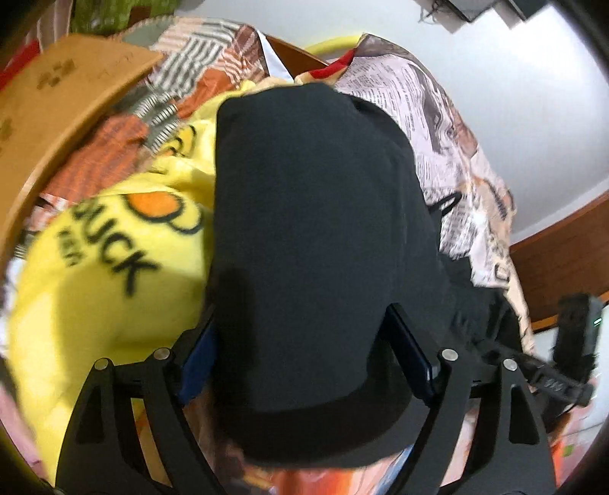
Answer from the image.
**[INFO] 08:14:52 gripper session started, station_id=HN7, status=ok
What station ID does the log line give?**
HN7

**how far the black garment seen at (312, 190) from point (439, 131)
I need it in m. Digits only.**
0.331

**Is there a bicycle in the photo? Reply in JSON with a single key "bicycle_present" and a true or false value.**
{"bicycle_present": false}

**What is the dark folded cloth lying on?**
It is lying on a patterned, multicoloured fabric.

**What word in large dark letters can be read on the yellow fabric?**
DUCK

